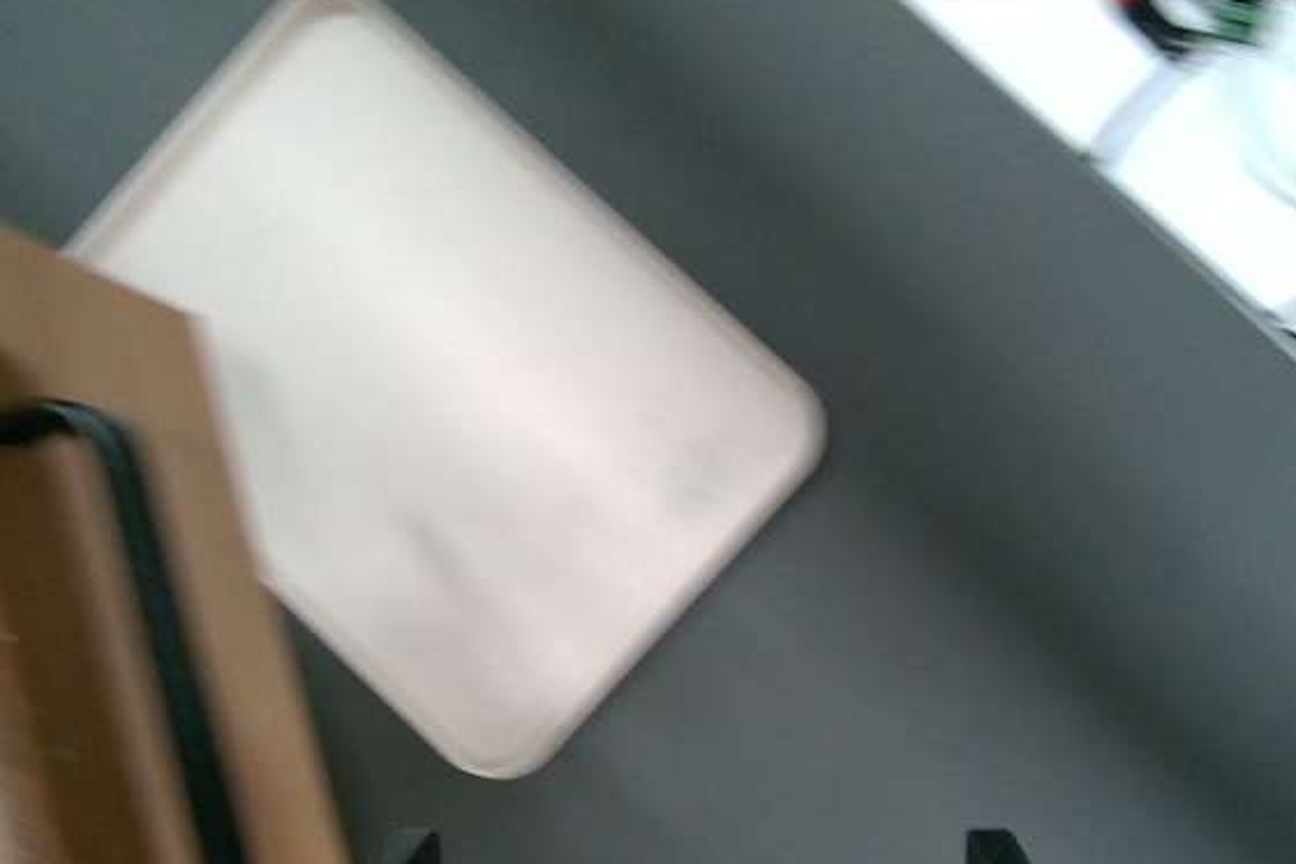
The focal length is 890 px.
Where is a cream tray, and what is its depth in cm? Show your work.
Pixel: (463, 426)
Endpoints: (156, 142), (677, 619)
Size in pixels = sqrt((677 - 156)^2 + (619 - 142)^2) = 706 px
True size ≈ 39.7 cm
Depth = focal length * true size / size in pixels = 890 * 39.7 / 706 = 50.0 cm
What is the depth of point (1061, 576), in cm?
46.5
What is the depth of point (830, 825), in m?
0.467
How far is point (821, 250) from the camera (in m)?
0.476
